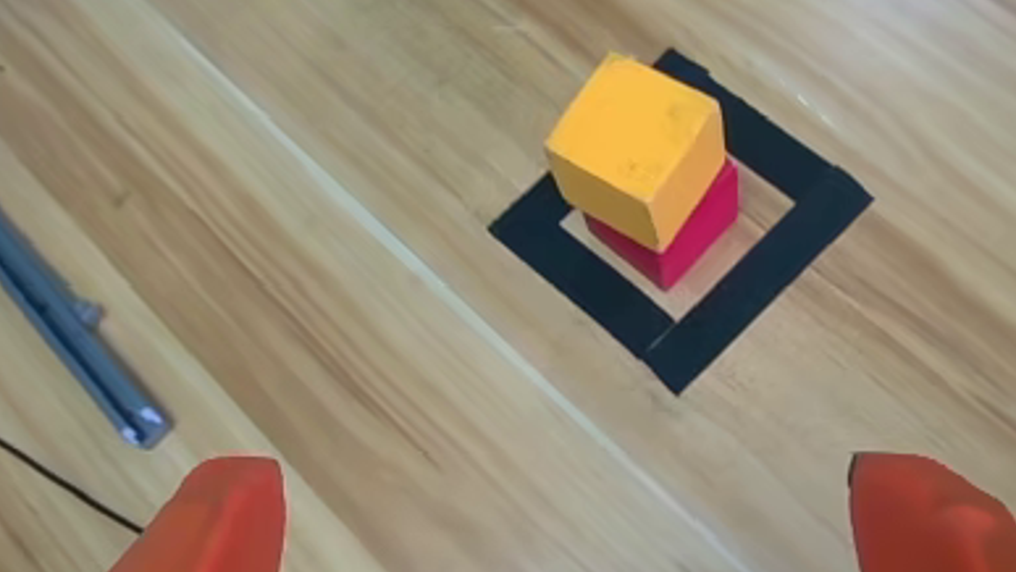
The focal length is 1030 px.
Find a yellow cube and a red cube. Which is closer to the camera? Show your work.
Yellow cube: at (636, 150), depth ≈ 31.1 cm
Red cube: at (718, 213), depth ≈ 36.4 cm
Depths: 31.1 < 36.4
Answer: yellow cube
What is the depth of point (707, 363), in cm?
37.1
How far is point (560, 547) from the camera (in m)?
0.366
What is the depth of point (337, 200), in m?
0.421
